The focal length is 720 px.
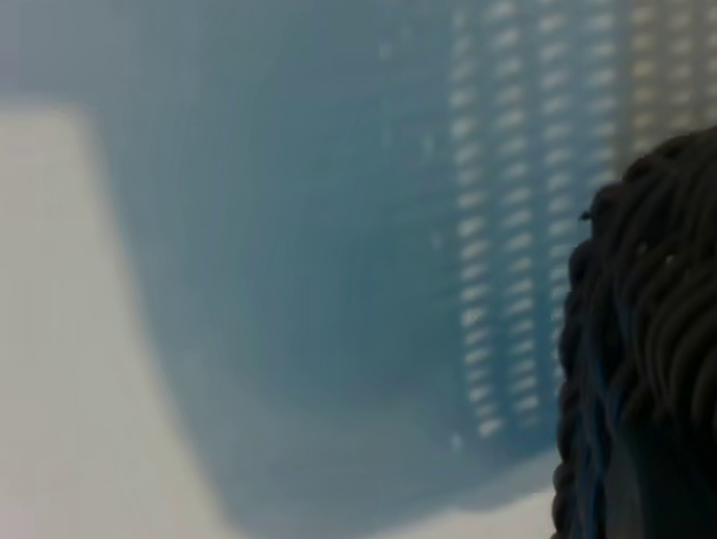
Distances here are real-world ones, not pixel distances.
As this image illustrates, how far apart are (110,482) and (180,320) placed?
3.7cm

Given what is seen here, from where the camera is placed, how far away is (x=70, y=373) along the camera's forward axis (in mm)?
136

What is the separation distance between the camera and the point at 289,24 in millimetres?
124

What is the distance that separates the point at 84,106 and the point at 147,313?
1.57 inches

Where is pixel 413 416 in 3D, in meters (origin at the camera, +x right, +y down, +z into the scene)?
(0.013, 0.036, 0.178)

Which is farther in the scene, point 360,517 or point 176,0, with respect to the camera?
point 360,517

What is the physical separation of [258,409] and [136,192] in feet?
0.185

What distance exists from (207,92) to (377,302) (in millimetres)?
59

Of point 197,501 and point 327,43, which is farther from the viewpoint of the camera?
point 197,501

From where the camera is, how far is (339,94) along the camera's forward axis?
0.435ft

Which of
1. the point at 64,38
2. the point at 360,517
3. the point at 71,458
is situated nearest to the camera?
the point at 64,38

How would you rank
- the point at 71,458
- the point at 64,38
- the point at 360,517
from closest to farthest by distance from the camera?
1. the point at 64,38
2. the point at 71,458
3. the point at 360,517

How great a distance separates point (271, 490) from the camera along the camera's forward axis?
0.171m

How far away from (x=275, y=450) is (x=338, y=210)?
5.8cm

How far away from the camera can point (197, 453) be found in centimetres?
15.8

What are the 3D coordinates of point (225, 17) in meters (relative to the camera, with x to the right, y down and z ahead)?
(-0.022, -0.042, 0.120)

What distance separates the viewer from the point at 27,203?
4.69 inches

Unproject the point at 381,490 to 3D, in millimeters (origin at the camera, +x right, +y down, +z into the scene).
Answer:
(6, 55, 186)

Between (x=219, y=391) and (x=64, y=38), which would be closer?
(x=64, y=38)

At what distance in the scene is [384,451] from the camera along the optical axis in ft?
0.589

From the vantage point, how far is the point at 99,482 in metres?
0.149

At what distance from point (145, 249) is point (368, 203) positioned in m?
0.043

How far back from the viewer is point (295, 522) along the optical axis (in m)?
0.179
